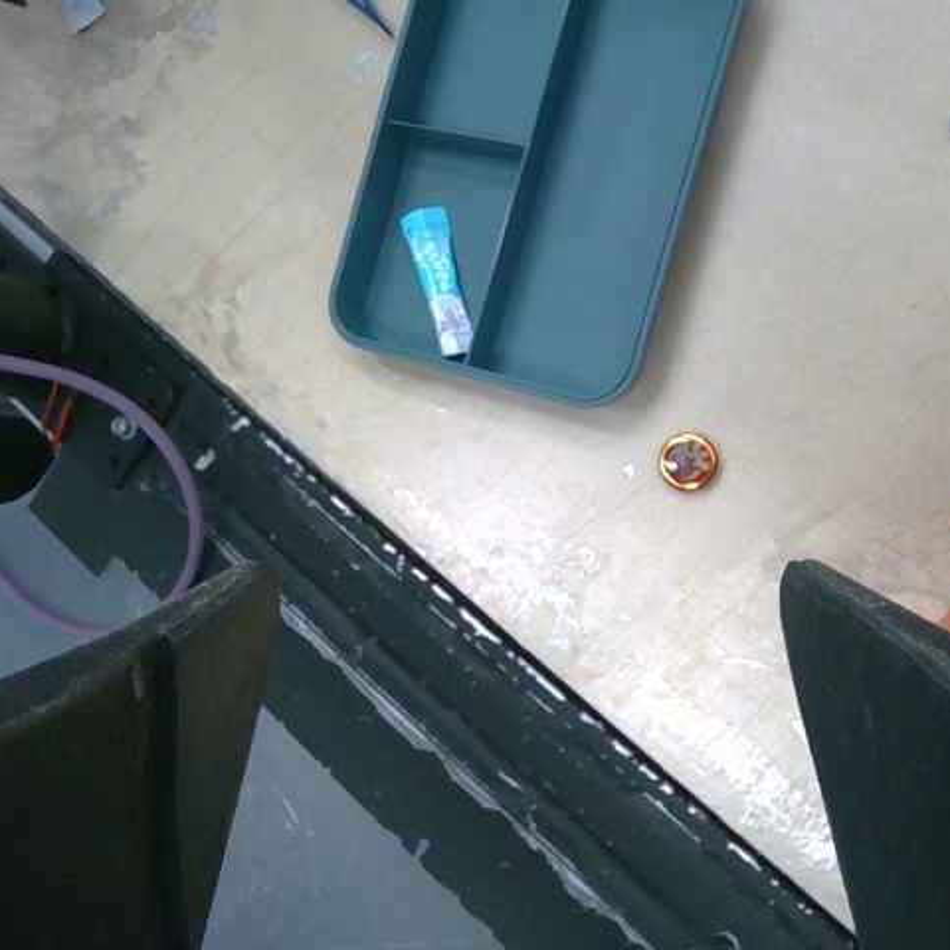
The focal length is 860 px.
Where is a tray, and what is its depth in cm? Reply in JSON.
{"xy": [553, 94], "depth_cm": 39.5}
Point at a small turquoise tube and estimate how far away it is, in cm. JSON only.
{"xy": [424, 222], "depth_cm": 42.2}
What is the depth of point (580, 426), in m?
0.402
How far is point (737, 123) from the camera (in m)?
0.382
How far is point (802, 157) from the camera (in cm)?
37.3
